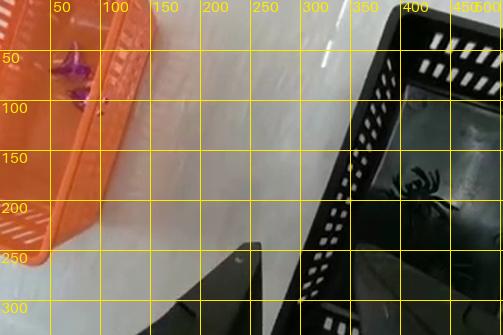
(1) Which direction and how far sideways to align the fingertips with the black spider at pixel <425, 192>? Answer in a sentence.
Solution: Taken left-right from the claw, the black spider at pixel <425, 192> is located 70 mm to the right.
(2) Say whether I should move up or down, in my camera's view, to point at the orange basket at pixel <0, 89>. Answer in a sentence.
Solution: To point right at the orange basket at pixel <0, 89>, the image-frame shift for the gripper is up.
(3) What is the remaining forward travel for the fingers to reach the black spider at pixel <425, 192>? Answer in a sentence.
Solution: Moving straight along its axis, the tool tip reaches the level of the black spider at pixel <425, 192> after 127 mm.
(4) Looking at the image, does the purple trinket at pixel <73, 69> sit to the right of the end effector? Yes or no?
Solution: No
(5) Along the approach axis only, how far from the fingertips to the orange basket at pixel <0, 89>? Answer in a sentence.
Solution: Moving straight along its axis, the tool tip reaches the level of the orange basket at pixel <0, 89> after 189 mm.
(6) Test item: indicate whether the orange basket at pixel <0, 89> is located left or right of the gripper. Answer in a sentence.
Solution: To center on the orange basket at pixel <0, 89>, the arm must translate left.
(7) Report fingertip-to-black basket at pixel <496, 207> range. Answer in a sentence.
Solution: Measured at the fingertips, my distance to the black basket at pixel <496, 207> is 161 mm.
